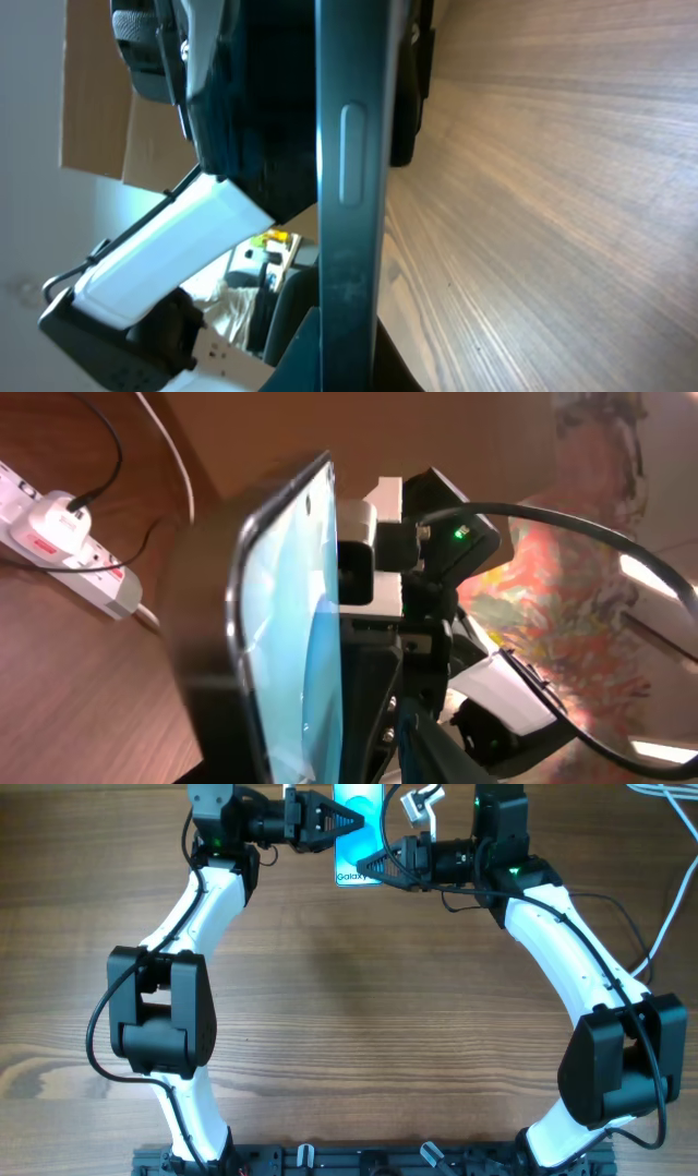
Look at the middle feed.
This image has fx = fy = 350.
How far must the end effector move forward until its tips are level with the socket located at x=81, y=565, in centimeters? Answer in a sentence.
Moving straight along its axis, the tool tip reaches the level of the socket located at x=81, y=565 after 27.5 centimeters.
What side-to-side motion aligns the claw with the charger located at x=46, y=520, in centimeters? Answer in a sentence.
The TCP must translate sideways to align with the charger located at x=46, y=520, by 27.6 centimeters to the left.
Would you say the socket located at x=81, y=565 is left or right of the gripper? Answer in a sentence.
For alignment with the socket located at x=81, y=565, the direction of travel is left.
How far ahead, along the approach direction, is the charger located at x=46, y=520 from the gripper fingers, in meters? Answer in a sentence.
Along the tool axis, the charger located at x=46, y=520 sits beyond the tool tip by 0.242 meters.
